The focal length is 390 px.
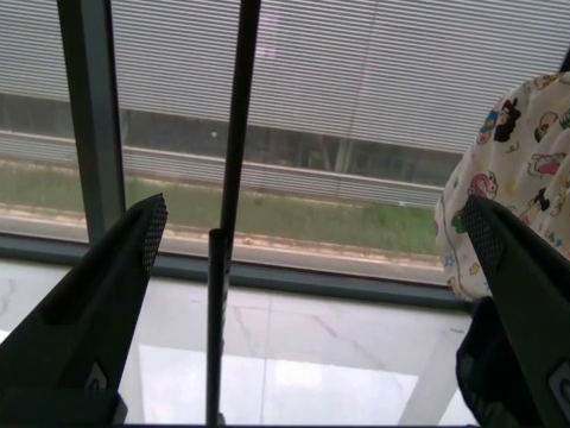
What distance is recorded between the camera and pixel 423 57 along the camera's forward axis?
1.077 meters

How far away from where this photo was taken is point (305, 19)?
101.5cm

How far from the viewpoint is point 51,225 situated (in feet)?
4.023

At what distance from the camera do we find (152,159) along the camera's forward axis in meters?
1.189

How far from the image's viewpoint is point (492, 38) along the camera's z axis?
41.71 inches

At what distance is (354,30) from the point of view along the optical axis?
1.034 meters

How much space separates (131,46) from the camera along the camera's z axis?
101.4 cm

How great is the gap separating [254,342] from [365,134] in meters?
0.707

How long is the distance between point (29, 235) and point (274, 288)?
0.825 m

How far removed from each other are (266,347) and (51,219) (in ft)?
2.605

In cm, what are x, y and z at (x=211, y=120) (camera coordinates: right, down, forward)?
(-21.2, -27.4, 113.5)

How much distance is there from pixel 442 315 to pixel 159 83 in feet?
3.803

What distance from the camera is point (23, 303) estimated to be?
1078 millimetres

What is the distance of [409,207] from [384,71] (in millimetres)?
460

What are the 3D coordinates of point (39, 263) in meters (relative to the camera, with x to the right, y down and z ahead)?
(-0.777, 0.156, 1.217)

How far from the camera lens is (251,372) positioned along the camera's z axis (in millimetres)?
1065

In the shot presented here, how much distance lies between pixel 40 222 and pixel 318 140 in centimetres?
91.8

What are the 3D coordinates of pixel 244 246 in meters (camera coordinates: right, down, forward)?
(-0.139, 0.112, 1.333)

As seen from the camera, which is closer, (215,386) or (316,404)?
(215,386)

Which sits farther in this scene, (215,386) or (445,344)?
(445,344)
